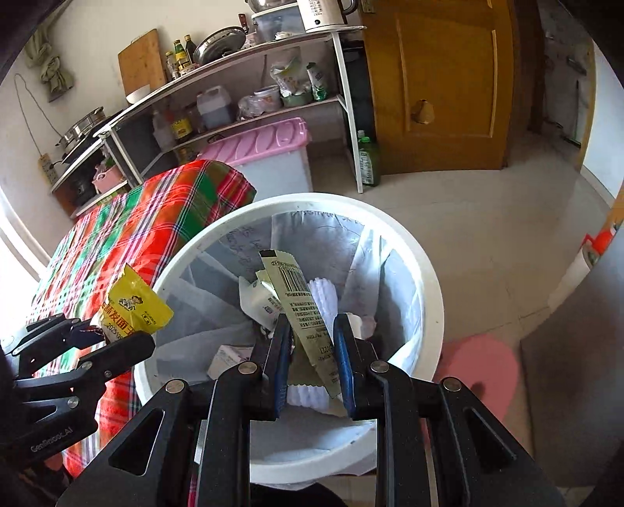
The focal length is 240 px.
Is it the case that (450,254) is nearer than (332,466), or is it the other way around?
(332,466)

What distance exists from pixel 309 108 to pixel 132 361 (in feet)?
4.195

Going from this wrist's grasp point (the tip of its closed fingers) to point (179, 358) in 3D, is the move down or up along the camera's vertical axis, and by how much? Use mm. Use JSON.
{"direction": "down", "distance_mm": 51}

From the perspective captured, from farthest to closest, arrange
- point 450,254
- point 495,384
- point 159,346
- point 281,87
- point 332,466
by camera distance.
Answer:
point 281,87 → point 450,254 → point 495,384 → point 159,346 → point 332,466

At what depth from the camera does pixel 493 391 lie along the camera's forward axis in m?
0.319

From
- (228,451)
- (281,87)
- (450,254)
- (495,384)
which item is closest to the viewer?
(228,451)

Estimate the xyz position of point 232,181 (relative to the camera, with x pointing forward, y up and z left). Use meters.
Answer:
(0.444, 0.162, 0.156)

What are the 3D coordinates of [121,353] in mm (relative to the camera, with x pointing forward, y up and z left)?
(95, -50, 104)

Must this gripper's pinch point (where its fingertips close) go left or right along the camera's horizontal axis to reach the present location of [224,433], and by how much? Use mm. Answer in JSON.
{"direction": "left", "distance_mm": 23}

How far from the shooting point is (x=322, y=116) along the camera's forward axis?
109.5cm

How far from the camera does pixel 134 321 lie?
0.116m

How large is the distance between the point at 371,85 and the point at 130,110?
3.258 ft

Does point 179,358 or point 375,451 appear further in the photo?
point 179,358

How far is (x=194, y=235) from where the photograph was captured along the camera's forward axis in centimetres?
30.9

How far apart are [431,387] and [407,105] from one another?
1.096 meters

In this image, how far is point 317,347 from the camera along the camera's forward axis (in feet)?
0.350

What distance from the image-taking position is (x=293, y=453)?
0.355ft

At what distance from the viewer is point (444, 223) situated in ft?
2.765

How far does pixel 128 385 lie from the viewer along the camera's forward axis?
0.141m

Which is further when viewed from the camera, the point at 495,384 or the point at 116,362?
the point at 495,384

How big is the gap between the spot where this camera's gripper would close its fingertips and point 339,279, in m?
0.134

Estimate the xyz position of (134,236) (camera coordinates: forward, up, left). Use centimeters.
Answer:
(27.4, 3.7, 24.9)

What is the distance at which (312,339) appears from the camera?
10.8 cm

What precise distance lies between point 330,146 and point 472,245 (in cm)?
91.3

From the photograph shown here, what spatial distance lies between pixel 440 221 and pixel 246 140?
891 millimetres

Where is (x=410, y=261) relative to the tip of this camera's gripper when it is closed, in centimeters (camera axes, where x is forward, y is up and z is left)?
(3.2, 3.8, -7.1)

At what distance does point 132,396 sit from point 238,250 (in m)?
0.189
